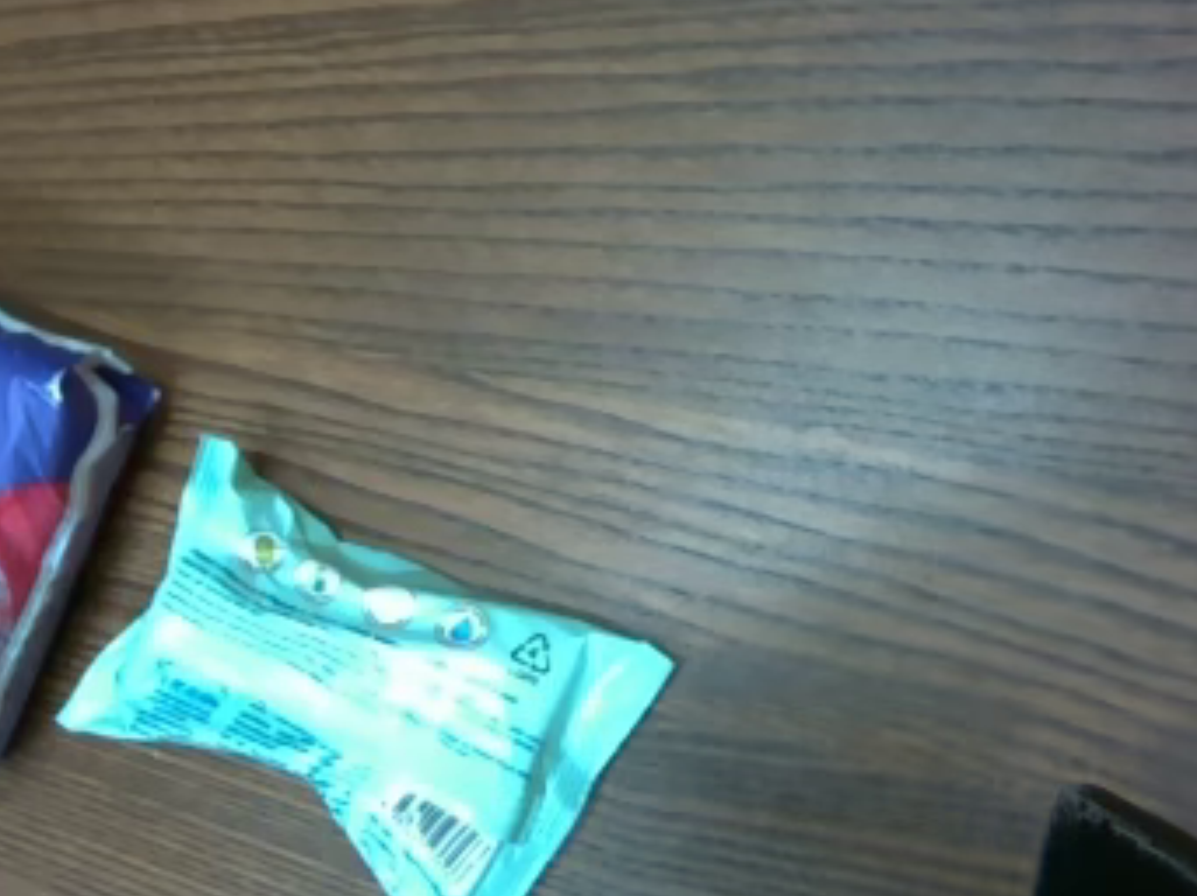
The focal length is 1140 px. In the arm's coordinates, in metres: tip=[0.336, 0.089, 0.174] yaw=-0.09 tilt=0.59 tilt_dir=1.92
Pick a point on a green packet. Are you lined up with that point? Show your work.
Green packet: pixel (316, 659)
Spot straight below the gripper: (691, 653)
Offset right in the picture: about -0.083 m
Offset up in the picture: about -0.002 m
Picture right, in the arm's axes = (cos(yaw), sin(yaw)) = (cos(-0.09), sin(-0.09)) = (0.996, -0.090)
Picture up, in the arm's axes = (-sin(yaw), cos(yaw)) = (0.090, 0.996)
Move = offset right * picture right + offset up * picture up = -0.083 * (0.996, -0.090) + (-0.002) * (0.090, 0.996) = (-0.083, 0.005) m
Target = tip + move = (0.336, 0.089) + (-0.083, 0.005) = (0.253, 0.094) m
Length of the move = sqrt((-0.083)^2 + 0.005^2) = 0.083 m
Lined up (within 0.02 m)? 0.083 >= 0.02, so no
